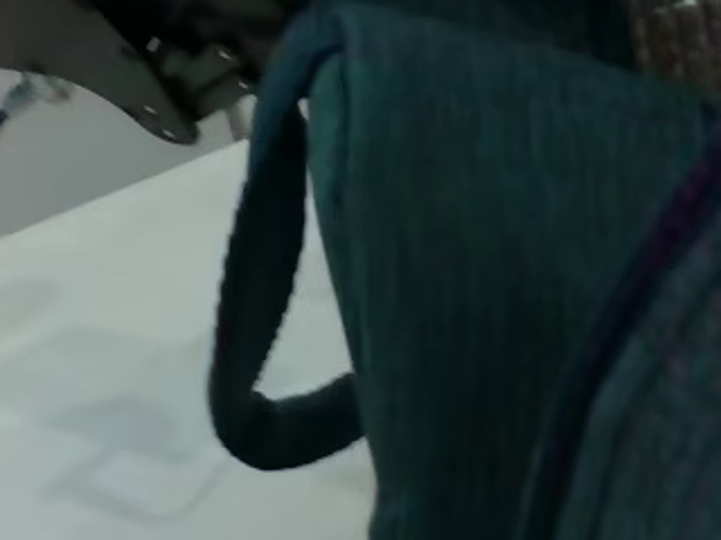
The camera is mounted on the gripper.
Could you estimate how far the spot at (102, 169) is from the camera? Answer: 1.316 metres
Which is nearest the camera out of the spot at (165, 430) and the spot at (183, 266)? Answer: The spot at (165, 430)
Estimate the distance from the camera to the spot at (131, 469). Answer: 0.471 metres
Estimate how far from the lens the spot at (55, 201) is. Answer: 1.310 metres
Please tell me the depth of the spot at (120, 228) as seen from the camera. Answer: 0.689 metres
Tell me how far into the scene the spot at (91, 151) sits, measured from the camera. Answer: 1.309 metres
